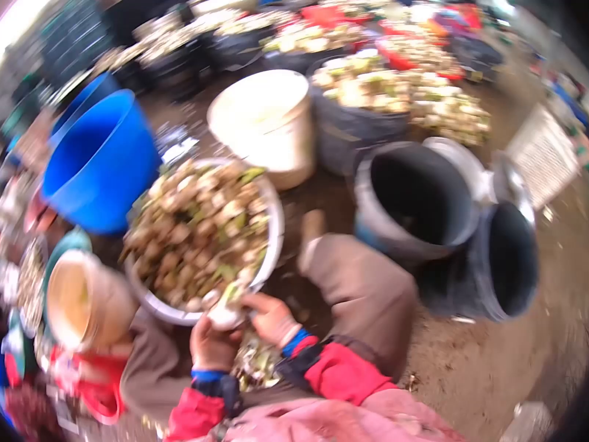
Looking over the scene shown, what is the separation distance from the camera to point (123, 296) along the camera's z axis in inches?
19.18

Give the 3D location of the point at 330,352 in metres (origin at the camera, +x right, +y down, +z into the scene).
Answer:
(0.067, 0.237, 0.357)

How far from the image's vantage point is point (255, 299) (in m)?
0.412

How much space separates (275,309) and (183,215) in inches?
16.33

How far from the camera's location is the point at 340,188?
892 millimetres

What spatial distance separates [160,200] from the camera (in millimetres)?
585

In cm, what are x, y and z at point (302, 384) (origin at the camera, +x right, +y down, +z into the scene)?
(1.8, 30.9, 34.5)

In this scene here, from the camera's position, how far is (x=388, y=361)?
309 mm

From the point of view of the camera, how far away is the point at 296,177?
814mm

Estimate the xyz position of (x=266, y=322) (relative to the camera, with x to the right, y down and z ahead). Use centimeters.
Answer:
(-5.0, 18.9, 38.7)

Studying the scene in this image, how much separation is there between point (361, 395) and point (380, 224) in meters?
0.343

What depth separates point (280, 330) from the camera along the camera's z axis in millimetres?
384

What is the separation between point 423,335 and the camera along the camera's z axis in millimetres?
628

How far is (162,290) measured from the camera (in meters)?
0.608
